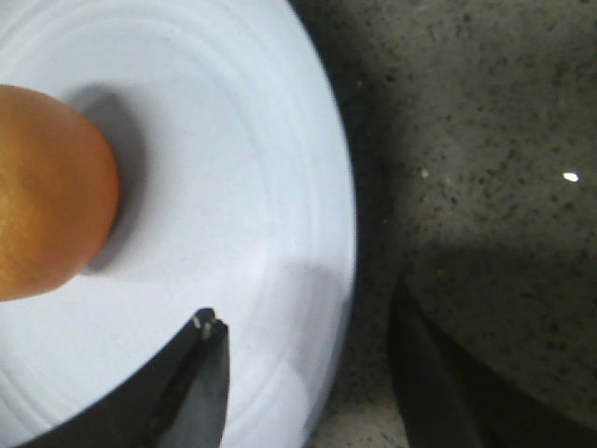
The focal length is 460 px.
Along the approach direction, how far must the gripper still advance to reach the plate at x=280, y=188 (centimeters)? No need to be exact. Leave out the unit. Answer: 5
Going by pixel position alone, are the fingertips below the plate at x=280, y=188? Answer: yes
